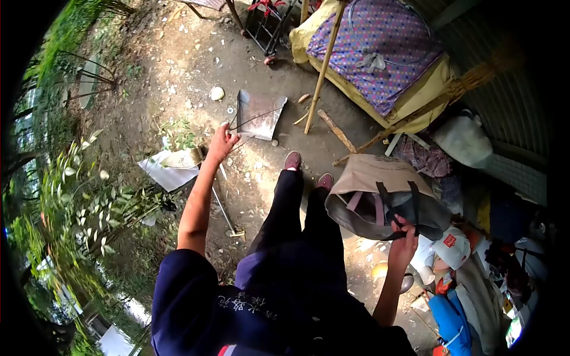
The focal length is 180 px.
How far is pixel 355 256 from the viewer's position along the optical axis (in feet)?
5.263

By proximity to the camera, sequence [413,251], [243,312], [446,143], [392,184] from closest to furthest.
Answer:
1. [243,312]
2. [413,251]
3. [392,184]
4. [446,143]

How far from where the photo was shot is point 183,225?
0.342m

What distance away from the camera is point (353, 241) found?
60.52 inches

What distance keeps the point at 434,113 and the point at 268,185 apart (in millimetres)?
1090

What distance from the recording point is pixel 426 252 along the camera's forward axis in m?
1.508

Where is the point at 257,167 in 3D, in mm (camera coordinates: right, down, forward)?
(-168, -113, 1231)

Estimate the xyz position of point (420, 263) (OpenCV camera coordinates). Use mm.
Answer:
(1638, 935, 1552)

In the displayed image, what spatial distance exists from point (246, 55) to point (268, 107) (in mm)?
397

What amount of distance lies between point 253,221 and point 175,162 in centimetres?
71.3

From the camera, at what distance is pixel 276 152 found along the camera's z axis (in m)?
1.181

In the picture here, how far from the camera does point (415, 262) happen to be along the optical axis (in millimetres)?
1614

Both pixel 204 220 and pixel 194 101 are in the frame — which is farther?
pixel 194 101

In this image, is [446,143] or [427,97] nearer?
[427,97]

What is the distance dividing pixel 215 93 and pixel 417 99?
114.8 cm

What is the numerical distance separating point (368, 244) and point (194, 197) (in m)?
1.719

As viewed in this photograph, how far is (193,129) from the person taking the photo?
3.741 ft

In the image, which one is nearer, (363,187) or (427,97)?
(363,187)

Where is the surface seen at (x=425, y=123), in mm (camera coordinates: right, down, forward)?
(634, -272, 595)

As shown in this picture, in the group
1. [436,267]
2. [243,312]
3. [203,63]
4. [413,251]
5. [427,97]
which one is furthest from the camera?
[436,267]

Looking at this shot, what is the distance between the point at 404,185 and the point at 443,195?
1.047 meters

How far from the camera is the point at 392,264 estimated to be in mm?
360

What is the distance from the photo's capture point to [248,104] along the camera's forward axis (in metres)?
1.035
